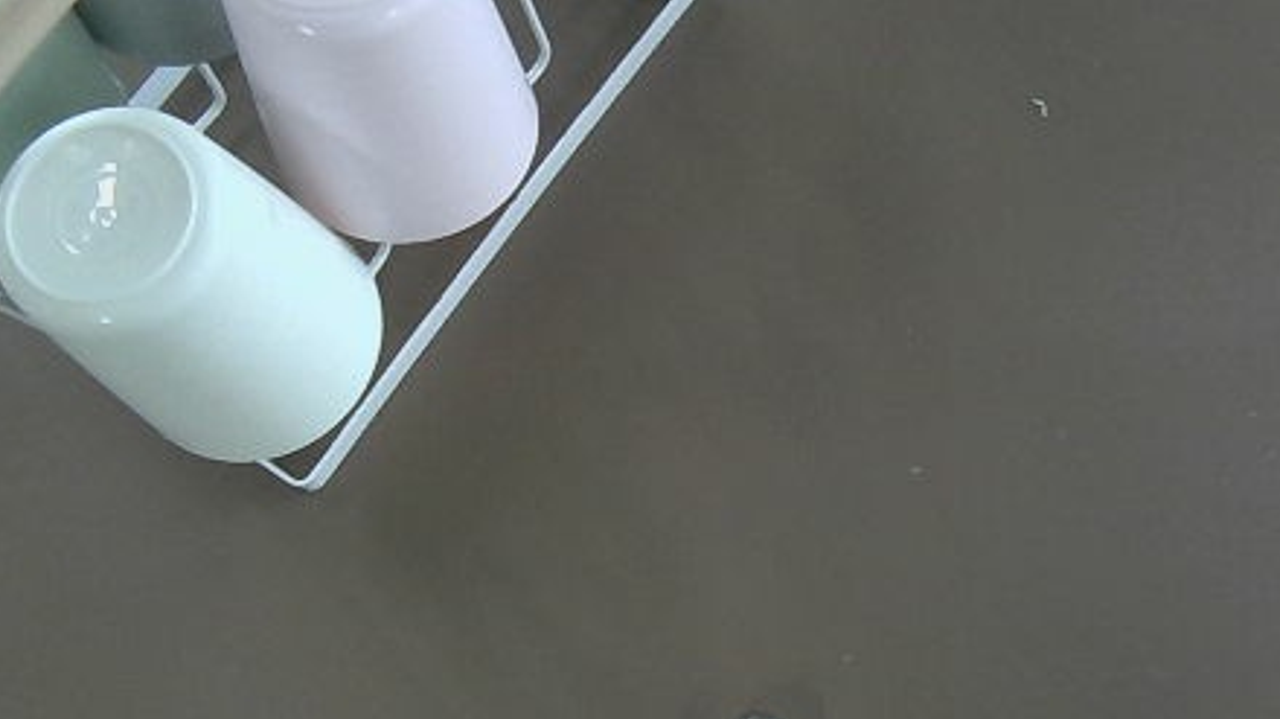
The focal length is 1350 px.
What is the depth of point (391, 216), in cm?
37.1
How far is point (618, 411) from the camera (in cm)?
46.7
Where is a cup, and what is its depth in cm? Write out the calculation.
Location: (193, 289)
Edges: (25, 156), (345, 412)
Apparent size = sqrt((345 - 25)^2 + (412 - 156)^2) = 410 px
Real size ≈ 10.1 cm
Distance = focal length * real size / apparent size = 1350 * 10.1 / 410 = 33.3 cm
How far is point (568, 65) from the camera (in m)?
0.484
